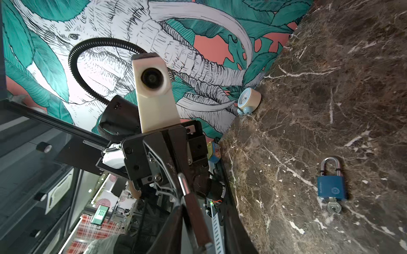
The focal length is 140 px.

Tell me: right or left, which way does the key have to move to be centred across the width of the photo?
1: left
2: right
1
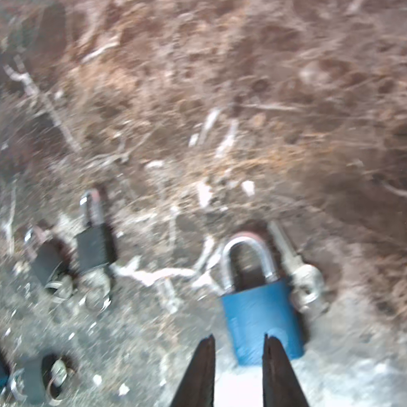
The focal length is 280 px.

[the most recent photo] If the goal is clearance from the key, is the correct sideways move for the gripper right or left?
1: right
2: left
2
